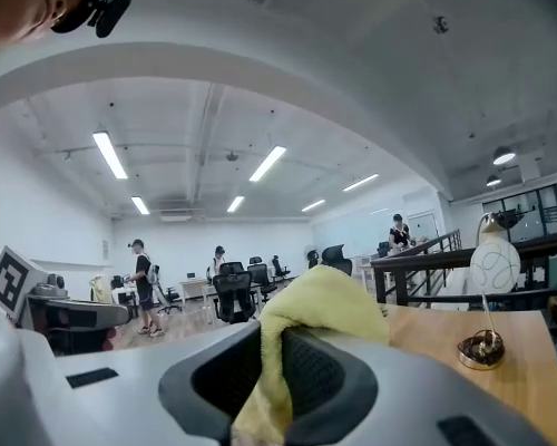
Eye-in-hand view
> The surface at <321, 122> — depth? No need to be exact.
10 ft
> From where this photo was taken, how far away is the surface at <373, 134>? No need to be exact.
5 ft
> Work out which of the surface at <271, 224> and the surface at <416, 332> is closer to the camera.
the surface at <416, 332>
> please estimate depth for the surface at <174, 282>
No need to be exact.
15 ft
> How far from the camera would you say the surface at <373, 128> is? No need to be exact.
4 ft
